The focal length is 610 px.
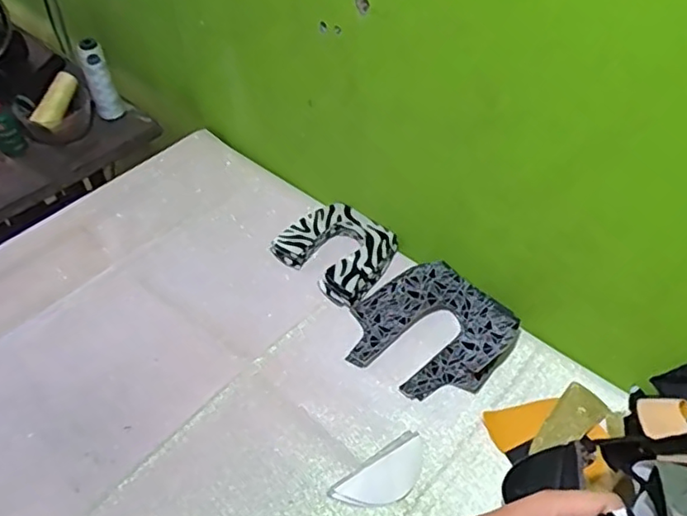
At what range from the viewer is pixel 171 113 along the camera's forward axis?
1364 millimetres

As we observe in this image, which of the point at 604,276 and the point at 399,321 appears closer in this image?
the point at 604,276

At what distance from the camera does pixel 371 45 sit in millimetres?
726

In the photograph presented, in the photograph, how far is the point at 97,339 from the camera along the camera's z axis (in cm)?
80.5

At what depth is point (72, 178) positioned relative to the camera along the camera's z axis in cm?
105.9

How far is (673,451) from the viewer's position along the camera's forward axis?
541 mm

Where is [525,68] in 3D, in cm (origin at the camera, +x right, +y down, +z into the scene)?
(17.9, -18.6, 60.8)

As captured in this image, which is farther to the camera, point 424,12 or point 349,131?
point 349,131

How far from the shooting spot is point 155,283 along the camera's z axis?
865 mm

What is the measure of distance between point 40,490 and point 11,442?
0.258 feet

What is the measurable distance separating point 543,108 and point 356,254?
1.118ft

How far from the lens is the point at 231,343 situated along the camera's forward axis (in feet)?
2.610

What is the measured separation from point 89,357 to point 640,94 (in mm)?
690

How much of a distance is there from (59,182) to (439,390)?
0.737 metres

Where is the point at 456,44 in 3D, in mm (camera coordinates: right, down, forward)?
(119, -224, 653)

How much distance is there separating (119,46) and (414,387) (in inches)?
37.12

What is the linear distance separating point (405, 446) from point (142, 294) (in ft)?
1.388

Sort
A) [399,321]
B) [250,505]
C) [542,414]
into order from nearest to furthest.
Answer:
1. [250,505]
2. [542,414]
3. [399,321]

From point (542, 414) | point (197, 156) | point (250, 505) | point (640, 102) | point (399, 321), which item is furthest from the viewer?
point (197, 156)

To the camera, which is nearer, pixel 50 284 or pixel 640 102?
pixel 640 102

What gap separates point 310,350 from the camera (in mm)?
790

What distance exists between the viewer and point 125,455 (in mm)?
694

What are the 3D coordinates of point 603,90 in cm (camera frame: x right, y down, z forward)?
(23.4, -15.1, 55.6)
